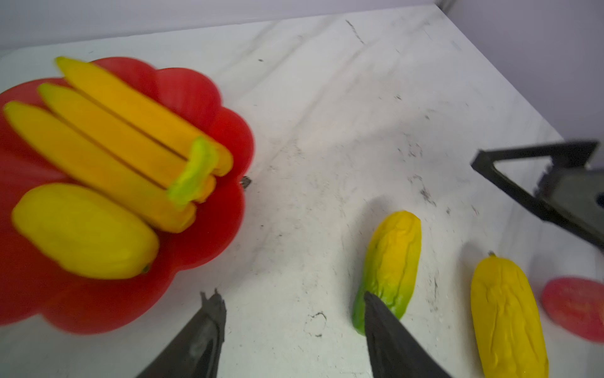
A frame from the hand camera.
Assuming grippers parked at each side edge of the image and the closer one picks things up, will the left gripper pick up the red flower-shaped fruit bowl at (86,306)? yes
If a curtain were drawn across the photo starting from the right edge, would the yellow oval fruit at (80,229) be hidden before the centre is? no
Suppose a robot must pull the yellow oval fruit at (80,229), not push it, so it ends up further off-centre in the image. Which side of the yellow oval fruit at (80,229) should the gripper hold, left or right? left
